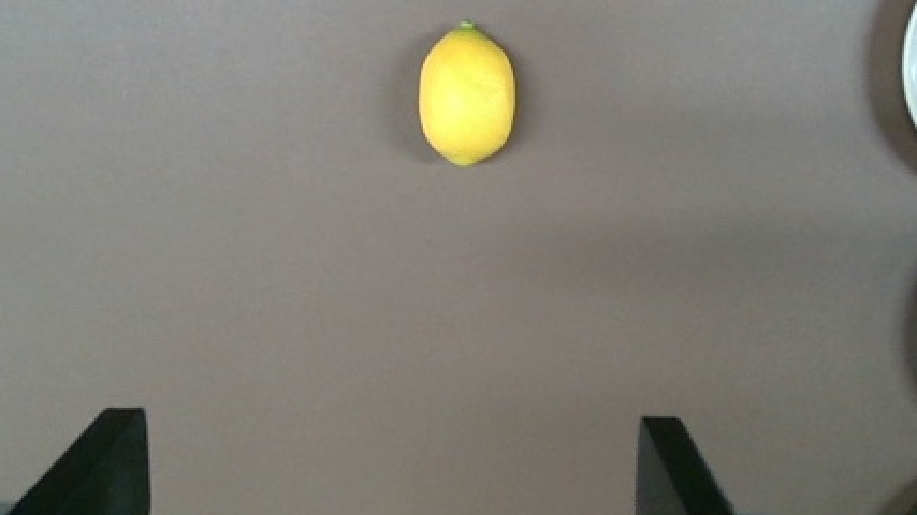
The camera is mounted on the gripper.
The distance from the camera to the lemon at [467, 101] is 52.0 centimeters.
From the image, the width of the lemon at [467, 101] is estimated at 6.0 centimeters.
The longest measurement of the lemon at [467, 101] is around 9.2 centimeters.
